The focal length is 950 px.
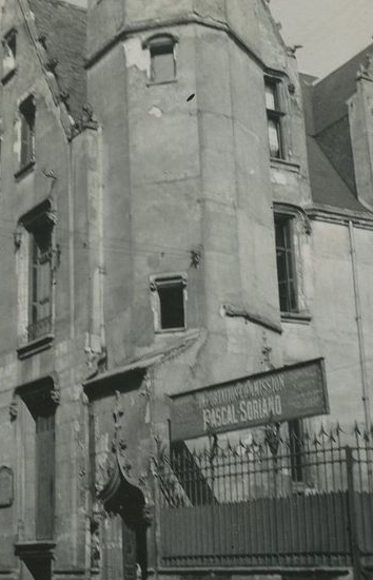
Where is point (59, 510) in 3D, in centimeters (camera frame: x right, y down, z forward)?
(-280, 487, 2113)

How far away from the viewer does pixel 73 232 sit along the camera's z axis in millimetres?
22521

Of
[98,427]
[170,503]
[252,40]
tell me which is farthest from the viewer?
[252,40]

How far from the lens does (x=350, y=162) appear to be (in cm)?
2657

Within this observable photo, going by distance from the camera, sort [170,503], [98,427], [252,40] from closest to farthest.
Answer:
1. [170,503]
2. [98,427]
3. [252,40]

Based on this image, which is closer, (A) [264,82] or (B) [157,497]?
(B) [157,497]

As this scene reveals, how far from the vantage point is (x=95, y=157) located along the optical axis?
73.6 feet

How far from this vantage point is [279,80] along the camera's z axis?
2504cm

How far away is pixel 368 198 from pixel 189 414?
423 inches

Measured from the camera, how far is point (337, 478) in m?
22.5

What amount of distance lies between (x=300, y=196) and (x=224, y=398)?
29.0 feet

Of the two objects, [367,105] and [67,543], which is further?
[367,105]

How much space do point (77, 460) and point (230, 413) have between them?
18.0ft

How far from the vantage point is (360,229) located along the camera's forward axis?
24.9 m

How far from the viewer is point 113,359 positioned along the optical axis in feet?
68.3

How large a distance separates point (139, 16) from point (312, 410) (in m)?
11.7

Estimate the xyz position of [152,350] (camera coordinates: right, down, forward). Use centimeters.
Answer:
(-72, 127, 1995)

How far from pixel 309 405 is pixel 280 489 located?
589cm

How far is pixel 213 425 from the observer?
16653 mm

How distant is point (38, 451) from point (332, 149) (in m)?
11.9

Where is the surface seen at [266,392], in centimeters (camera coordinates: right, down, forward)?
(130, 168, 1561)

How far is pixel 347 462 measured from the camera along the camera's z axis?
1342cm

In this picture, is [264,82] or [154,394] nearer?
[154,394]
